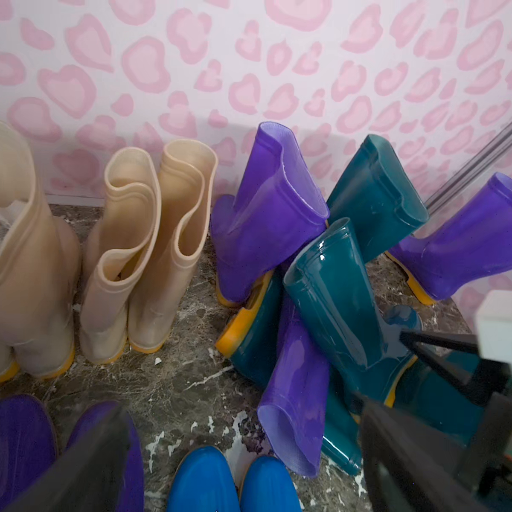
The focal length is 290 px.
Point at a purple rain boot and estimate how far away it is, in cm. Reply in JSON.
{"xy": [501, 231], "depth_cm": 51.6}
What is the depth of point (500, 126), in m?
0.662
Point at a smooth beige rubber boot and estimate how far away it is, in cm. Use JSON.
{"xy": [188, 157], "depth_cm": 30.7}
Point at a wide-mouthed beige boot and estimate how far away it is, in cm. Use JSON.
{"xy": [131, 182], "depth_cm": 27.2}
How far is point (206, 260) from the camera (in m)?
0.564
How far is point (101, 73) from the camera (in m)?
0.415
